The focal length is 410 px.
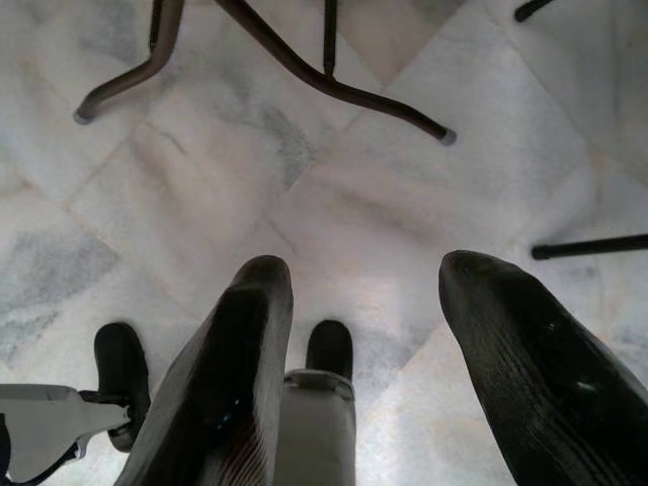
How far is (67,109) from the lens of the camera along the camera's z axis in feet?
2.336

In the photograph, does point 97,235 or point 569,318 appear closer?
point 569,318

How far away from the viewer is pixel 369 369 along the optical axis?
0.635 m

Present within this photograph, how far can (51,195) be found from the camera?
0.689m

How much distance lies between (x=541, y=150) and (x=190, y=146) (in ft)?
1.932

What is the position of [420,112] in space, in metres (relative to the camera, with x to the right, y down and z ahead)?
(0.150, -0.192, 0.627)

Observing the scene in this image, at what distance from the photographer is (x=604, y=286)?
652mm

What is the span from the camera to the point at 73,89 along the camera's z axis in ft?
2.354

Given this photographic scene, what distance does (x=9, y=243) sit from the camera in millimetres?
680

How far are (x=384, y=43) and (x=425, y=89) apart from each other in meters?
0.111

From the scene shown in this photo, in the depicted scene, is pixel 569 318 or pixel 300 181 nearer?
pixel 569 318

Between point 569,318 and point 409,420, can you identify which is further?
point 409,420

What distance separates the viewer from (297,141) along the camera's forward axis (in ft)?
2.252

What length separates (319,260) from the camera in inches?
25.93

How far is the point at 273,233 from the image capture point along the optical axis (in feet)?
2.185

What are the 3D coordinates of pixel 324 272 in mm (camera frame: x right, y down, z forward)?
(2, 56, 656)

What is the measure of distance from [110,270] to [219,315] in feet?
2.237

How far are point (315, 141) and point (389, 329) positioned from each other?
0.331 metres

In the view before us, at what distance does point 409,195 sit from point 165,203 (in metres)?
0.404

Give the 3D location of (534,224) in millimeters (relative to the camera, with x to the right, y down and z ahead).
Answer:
(344, -22, 663)

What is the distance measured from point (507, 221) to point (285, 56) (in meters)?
0.435
